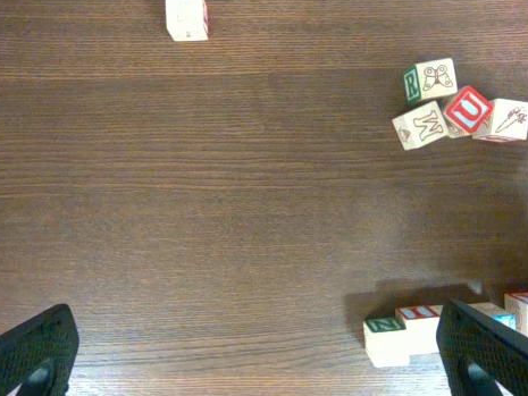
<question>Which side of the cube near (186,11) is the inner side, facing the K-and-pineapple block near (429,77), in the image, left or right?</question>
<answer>Right.</answer>
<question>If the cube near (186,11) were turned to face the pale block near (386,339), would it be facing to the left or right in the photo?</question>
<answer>Right.</answer>
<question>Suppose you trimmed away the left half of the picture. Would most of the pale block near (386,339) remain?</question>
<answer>Yes.</answer>
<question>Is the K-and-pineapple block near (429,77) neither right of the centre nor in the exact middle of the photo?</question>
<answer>No.</answer>
